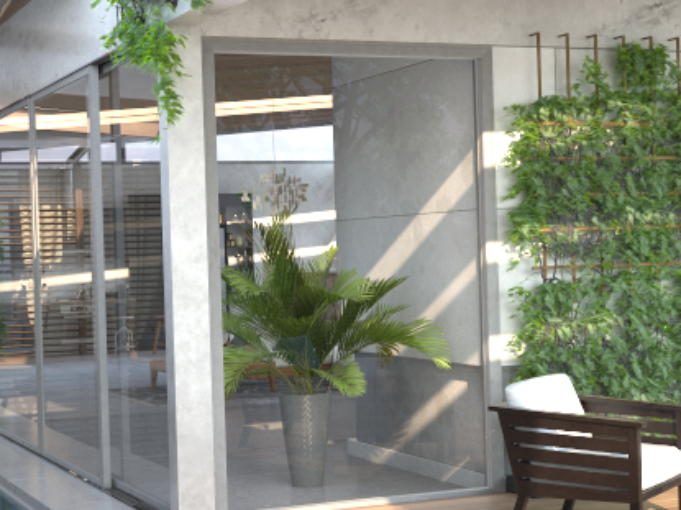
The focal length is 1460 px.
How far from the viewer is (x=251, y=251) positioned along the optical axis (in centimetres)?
807

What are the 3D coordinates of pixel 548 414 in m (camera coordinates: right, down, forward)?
(1.03, 0.79, 7.25)

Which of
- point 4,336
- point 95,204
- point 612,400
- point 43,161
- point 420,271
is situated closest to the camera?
point 612,400

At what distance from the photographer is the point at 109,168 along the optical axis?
929cm

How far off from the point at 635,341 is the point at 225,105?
9.55 ft

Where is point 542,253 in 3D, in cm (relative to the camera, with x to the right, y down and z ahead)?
(121, -1, 881)

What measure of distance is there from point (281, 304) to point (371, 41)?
1592 mm

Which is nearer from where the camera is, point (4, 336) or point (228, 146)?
point (228, 146)

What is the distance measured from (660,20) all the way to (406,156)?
196cm

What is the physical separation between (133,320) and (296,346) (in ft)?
4.04

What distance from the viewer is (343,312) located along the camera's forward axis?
8.30 metres

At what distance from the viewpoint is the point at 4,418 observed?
1229cm

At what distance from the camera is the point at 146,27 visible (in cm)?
779

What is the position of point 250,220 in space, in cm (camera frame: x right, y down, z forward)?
(-50, -19, 807)

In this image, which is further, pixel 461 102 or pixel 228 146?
pixel 461 102

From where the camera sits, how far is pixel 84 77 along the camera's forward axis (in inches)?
373

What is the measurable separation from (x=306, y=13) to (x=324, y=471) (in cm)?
258

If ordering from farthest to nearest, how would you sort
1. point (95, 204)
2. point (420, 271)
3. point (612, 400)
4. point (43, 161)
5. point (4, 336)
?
point (4, 336), point (43, 161), point (95, 204), point (420, 271), point (612, 400)

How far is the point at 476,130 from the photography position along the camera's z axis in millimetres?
8658

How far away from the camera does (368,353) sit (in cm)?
835

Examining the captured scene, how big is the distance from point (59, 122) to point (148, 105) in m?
1.87

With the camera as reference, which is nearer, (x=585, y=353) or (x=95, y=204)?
(x=585, y=353)

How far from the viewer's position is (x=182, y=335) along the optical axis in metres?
7.84
